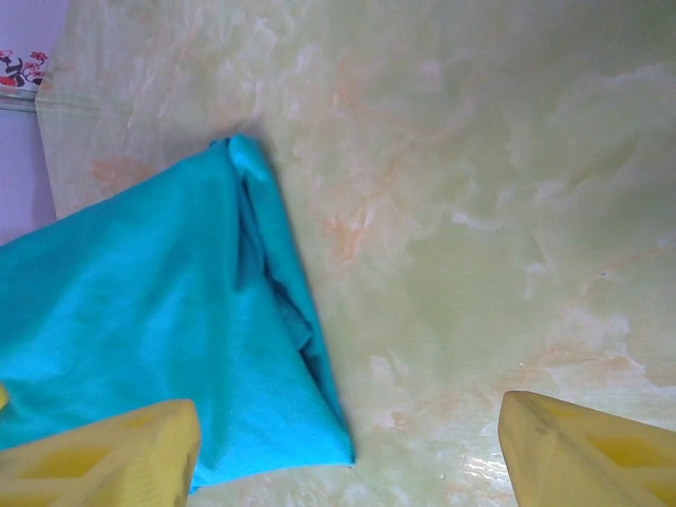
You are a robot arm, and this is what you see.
<question>Calculate the distance from point (x=426, y=19) to point (x=274, y=190). I need it in cm. Format: JSON</question>
<answer>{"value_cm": 12.1}</answer>
<question>I want to know how far point (x=480, y=99) is from the camera. I need it in cm. Format: JSON</question>
<answer>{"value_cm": 15.7}</answer>
<question>What depth would a depth sensor at the camera report for point (x=128, y=175) in cm? Format: JSON</question>
<answer>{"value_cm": 40.9}</answer>
<question>Now determine: point (x=638, y=352) or point (x=14, y=256), which is farther from the camera? Format: JSON</question>
<answer>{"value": "point (x=14, y=256)"}</answer>
<question>Is point (x=216, y=48) nearer the camera than point (x=426, y=19), or is it the reverse? Format: JSON</question>
<answer>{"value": "point (x=426, y=19)"}</answer>
<question>What's the as-the-crow-flies distance from point (x=216, y=48) to point (x=14, y=256) in cm? Format: JSON</question>
<answer>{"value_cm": 18.5}</answer>
